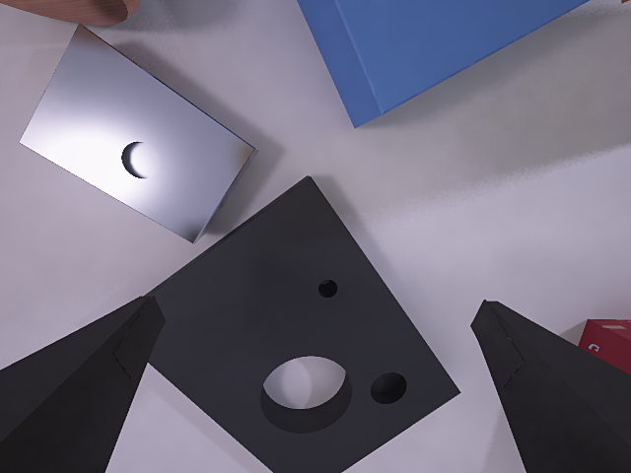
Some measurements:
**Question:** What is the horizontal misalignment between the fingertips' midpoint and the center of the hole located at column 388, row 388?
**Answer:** 9.4 cm

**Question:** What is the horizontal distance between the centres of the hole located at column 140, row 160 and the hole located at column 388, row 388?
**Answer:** 17.2 cm

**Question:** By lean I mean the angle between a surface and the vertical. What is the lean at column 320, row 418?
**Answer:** 0°

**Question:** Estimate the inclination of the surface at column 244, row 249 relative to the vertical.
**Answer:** 90°

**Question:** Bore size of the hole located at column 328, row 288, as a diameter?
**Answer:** 1.0 cm

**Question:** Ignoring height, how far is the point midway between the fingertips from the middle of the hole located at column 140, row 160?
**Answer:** 8.2 cm

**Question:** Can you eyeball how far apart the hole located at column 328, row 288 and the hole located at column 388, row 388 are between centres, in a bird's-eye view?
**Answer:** 7.4 cm

